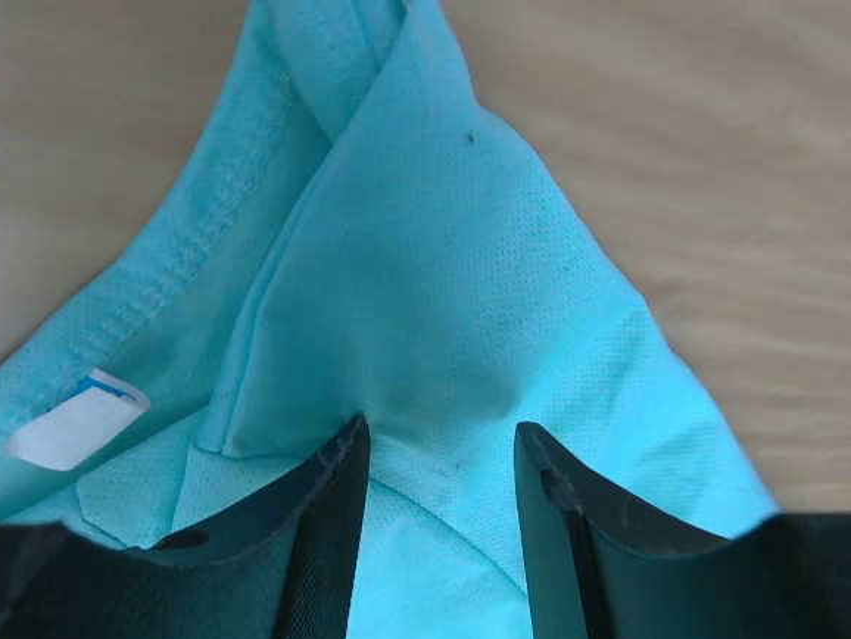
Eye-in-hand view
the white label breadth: 0.5 inches
